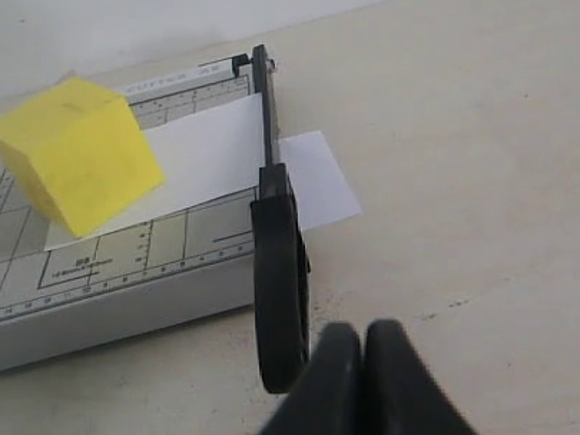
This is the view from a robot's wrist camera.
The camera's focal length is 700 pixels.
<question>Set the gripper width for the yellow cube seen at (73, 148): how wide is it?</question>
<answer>7.9 centimetres</answer>
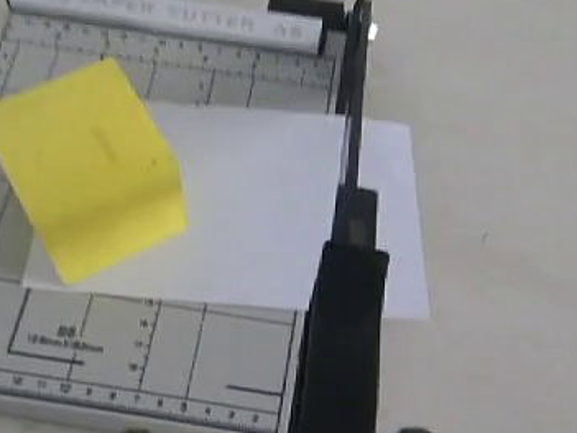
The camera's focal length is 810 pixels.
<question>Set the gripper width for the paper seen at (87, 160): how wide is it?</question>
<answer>6.0 centimetres</answer>
